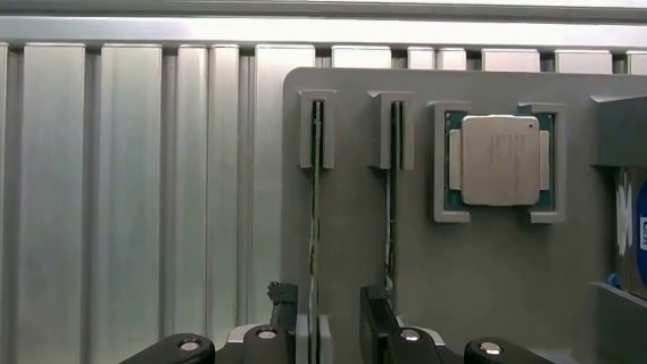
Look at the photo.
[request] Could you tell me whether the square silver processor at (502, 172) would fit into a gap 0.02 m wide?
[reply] no
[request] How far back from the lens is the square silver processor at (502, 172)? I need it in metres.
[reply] 0.213 m
